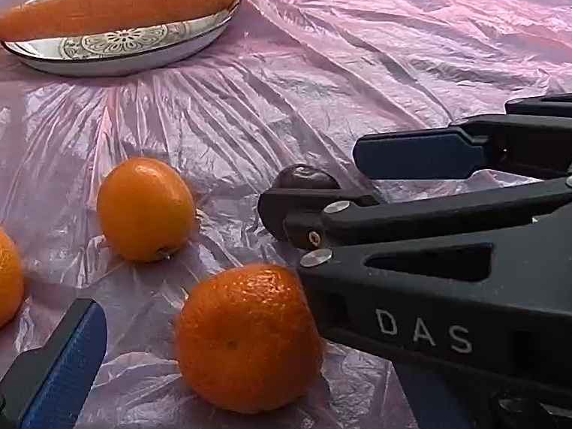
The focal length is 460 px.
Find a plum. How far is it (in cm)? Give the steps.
Location: (307, 174)
Opposite edges: (277, 175), (333, 177)
Apparent span = √((333 − 277)² + (177 − 175)²) = 56 px
Real span ≈ 2.1 cm
Depth = focal length × real span ÷ apparent span = 460 × 2.1 ÷ 56 = 17.2 cm
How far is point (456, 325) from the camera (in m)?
0.063
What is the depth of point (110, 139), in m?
0.220
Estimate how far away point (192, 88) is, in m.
0.251
